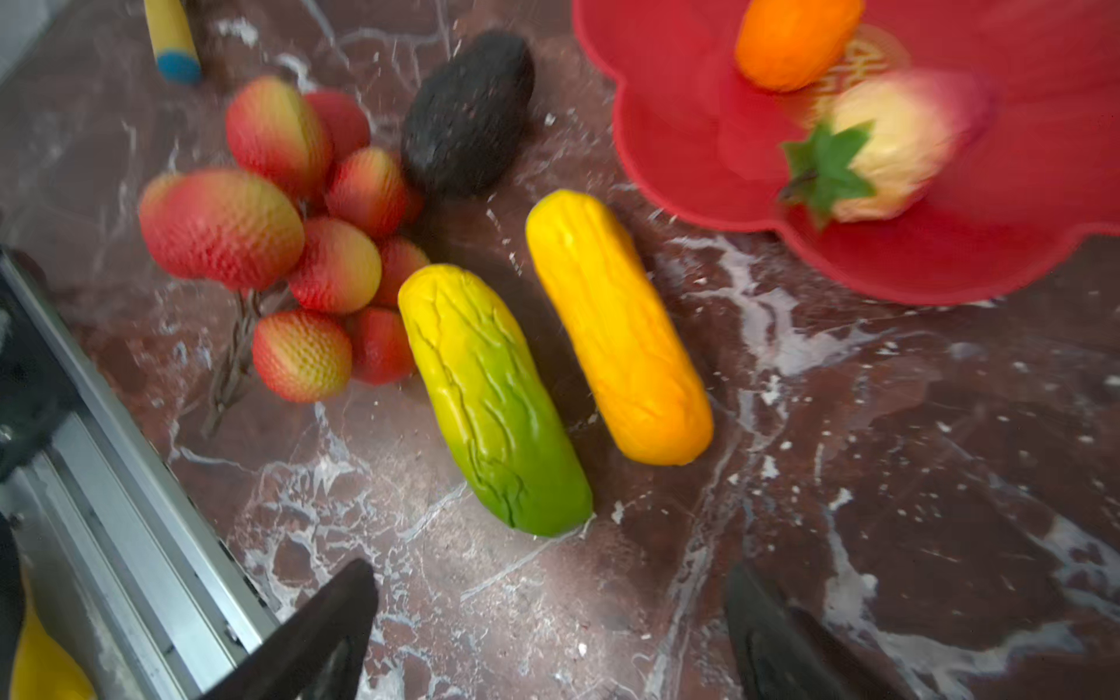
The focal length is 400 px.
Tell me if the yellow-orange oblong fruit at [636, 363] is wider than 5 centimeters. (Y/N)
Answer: N
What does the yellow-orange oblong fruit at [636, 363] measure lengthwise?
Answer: 11.7 centimeters
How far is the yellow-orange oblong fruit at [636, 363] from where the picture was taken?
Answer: 15.0 centimeters
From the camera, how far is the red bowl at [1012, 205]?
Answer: 15.1 centimeters
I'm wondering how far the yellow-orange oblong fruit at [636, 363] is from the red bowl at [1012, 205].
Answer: 15.6 centimeters
